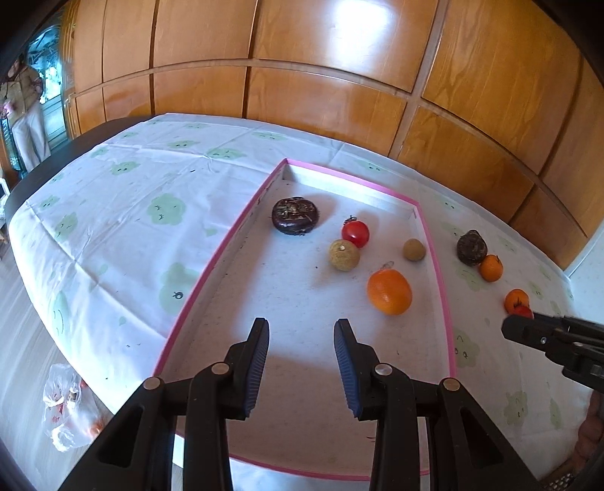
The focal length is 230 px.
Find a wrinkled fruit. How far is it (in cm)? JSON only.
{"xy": [295, 215], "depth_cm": 21.2}
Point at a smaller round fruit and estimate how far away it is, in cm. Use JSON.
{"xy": [413, 249], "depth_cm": 22.7}
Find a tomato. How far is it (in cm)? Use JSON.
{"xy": [355, 233], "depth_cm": 21.8}
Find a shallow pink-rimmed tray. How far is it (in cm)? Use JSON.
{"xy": [437, 281], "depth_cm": 19.1}
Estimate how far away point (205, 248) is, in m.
0.202
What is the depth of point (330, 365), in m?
0.151
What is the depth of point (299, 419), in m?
0.123
